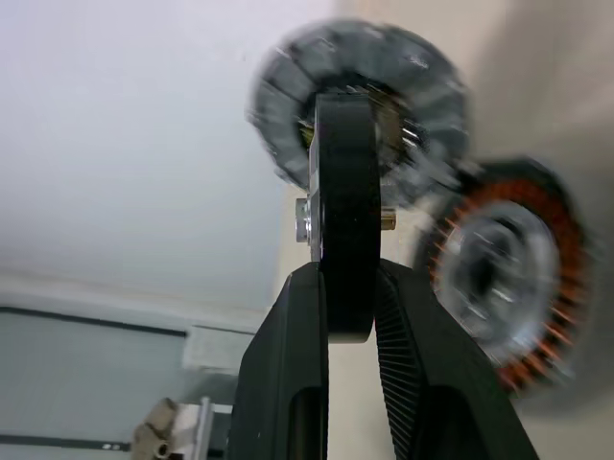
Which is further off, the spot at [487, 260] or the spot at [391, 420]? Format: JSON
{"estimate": "spot at [487, 260]"}
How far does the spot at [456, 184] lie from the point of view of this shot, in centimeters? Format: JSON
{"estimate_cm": 16}
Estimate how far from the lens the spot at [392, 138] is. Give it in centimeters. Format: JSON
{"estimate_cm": 16}
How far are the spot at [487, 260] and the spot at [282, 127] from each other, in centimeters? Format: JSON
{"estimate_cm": 10}
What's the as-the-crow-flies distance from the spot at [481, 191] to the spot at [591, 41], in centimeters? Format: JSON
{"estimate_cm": 7}
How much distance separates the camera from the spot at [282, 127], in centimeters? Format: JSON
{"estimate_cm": 17}
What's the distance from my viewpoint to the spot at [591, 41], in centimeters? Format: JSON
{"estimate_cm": 15}
